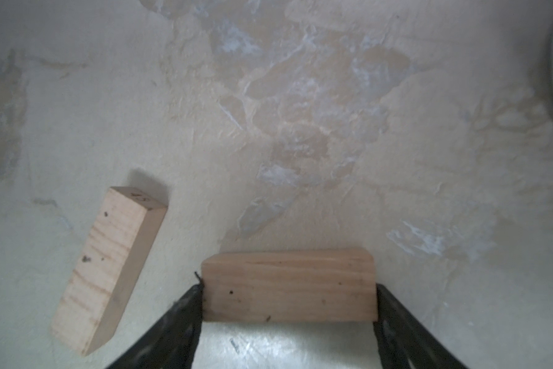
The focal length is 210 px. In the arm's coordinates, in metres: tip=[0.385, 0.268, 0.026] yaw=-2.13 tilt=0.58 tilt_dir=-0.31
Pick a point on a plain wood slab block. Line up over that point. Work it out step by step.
Plain wood slab block: at (128, 221)
Spot straight below the gripper: (286, 300)
Error right in the image: about -0.078 m
Error up in the image: about 0.032 m
Image right, in the arm's axes = (cos(yaw), sin(yaw)) = (cos(-2.13), sin(-2.13)) = (-0.531, -0.848)
Image up, in the arm's axes = (-sin(yaw), cos(yaw)) = (0.848, -0.531)
Move = error right * image right + error up * image up = -0.078 * (-0.531, -0.848) + 0.032 * (0.848, -0.531) = (0.069, 0.049) m
New position = tip + move = (0.385, 0.268) + (0.069, 0.049) = (0.454, 0.317) m
Distance to move = sqrt(0.069^2 + 0.049^2) = 0.085 m
Lined up before the move (within 0.02 m)? 0.085 >= 0.02, so no
